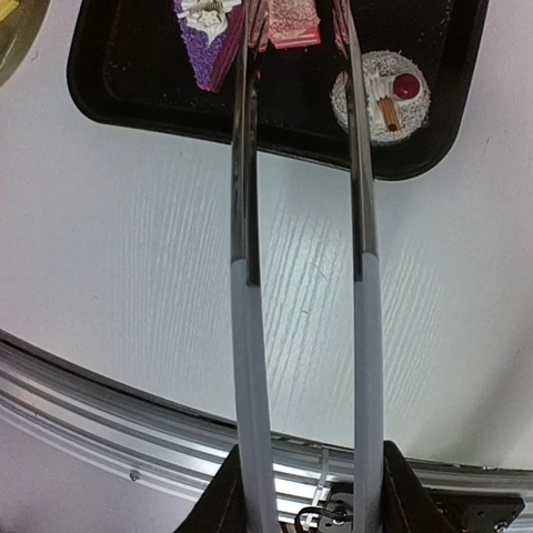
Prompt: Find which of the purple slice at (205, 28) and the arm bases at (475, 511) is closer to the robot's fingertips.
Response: the purple slice

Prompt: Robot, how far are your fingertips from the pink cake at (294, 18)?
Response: 19.2 centimeters

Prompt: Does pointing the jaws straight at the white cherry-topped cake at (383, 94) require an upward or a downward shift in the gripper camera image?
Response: up

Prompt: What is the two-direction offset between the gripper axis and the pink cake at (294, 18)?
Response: 0.9 centimeters to the left / 12.7 centimeters up

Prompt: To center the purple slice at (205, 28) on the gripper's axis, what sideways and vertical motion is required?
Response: 5.6 centimeters to the left / 12.5 centimeters up

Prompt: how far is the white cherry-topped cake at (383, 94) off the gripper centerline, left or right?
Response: 3.5 centimeters to the right

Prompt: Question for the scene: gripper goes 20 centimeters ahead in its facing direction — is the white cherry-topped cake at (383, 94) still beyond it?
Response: no

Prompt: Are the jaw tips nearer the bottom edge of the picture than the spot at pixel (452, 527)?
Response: no

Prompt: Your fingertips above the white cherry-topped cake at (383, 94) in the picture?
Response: no

